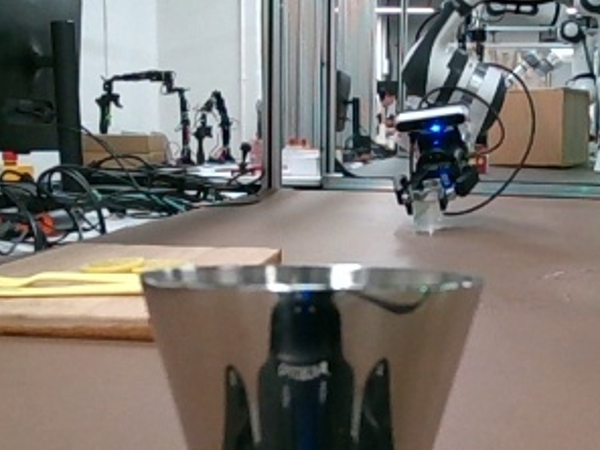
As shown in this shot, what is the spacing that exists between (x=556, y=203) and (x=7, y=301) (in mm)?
1266

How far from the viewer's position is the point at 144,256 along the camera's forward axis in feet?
2.625

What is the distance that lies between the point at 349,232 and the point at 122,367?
0.666 m

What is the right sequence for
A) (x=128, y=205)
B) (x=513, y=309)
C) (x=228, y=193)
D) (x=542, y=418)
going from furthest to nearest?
(x=228, y=193) > (x=128, y=205) > (x=513, y=309) > (x=542, y=418)

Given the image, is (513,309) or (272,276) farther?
(513,309)

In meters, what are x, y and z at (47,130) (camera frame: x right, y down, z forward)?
(-0.472, -0.176, 1.538)

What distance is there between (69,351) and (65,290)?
10.0 centimetres

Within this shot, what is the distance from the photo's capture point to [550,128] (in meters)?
3.207

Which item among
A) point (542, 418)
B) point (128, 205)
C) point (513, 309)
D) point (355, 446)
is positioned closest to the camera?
point (355, 446)

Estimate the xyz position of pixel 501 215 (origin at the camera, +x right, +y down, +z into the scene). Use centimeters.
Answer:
(36.0, -1.6, 137.1)

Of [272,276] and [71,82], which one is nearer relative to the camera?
[272,276]

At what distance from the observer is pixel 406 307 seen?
99 mm

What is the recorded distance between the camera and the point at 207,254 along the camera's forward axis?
0.828 meters

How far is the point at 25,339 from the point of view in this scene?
0.563 metres

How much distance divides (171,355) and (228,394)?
1.1 centimetres

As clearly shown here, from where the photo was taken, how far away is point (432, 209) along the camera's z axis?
116.9 centimetres

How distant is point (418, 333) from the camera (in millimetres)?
101

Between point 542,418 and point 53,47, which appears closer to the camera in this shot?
point 542,418

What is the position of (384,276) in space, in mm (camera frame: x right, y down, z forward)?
(12, 7, 110)

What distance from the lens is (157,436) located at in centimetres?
38.1

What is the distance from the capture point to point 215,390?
3.95 inches

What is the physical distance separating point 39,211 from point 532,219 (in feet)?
2.613

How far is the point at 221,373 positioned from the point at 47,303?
0.529m
